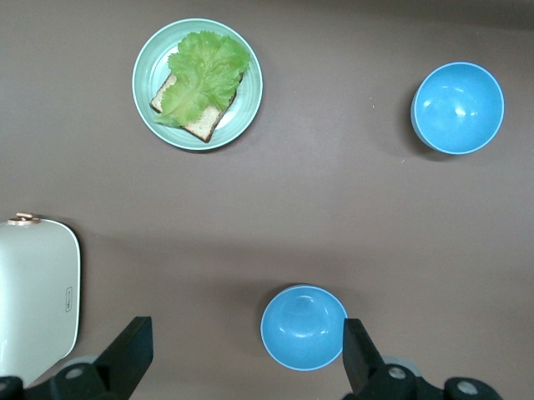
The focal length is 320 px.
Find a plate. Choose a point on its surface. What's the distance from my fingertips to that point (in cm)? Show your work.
Where the fingertips would meet: at (249, 325), depth ≈ 16.4 cm
Plate: at (151, 70), depth ≈ 49.4 cm
Forward = object depth - fingertip depth = 49.4 - 16.4 = 33.0 cm
Right of the fingertips ≈ -17.1 cm
Down from the fingertips ≈ -26.7 cm
Straight-line distance = √(forward² + right² + down²) = √(33.0² + (-17.1)² + (-26.7)²) = 45.8 cm
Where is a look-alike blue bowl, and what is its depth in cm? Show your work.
Pixel: (459, 102)
Edges: (419, 88), (498, 128)
Span in the image = √((498 - 419)² + (128 - 88)²) = 89 px
Real span ≈ 12.7 cm
Depth = focal length × real span / span in the image = 320 × 12.7 / 89 = 45.7 cm
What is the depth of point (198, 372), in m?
0.55
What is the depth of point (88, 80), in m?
0.51
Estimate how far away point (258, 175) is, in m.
0.52
